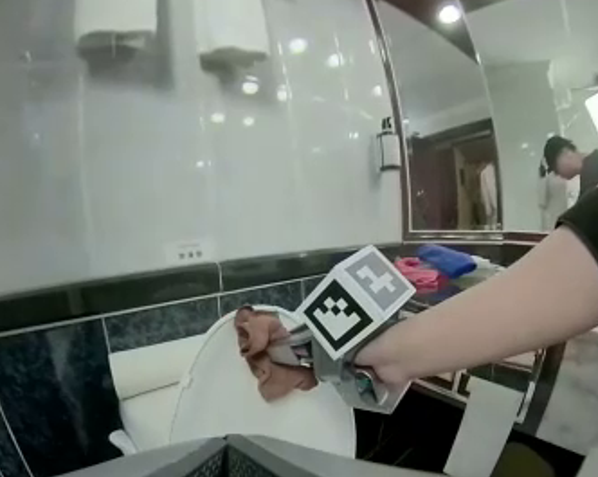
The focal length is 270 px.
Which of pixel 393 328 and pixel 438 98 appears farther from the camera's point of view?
pixel 438 98

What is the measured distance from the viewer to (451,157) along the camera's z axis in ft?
3.23

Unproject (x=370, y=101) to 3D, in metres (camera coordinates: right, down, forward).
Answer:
(0.238, -0.440, 0.891)

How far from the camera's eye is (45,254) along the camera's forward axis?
317 mm

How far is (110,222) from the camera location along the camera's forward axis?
393 millimetres

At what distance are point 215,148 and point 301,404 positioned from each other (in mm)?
503

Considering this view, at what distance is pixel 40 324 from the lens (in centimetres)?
29.7

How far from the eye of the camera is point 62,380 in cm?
30.7

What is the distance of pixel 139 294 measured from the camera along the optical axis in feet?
1.36

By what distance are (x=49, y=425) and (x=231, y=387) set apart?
36.9 centimetres

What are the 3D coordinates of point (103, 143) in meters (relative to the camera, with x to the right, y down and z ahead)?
(-0.317, -0.181, 0.390)

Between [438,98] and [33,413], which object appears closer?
[33,413]

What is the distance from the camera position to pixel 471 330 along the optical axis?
221 mm

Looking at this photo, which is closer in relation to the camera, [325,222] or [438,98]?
[325,222]

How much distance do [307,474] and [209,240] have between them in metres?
0.49

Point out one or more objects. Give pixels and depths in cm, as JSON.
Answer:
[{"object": "cloth", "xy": [263, 353], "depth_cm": 35.4}, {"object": "upright lid", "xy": [249, 420], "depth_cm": 33.5}]

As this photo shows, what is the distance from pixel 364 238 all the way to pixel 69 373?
813mm

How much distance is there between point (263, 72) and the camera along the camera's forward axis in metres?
0.62
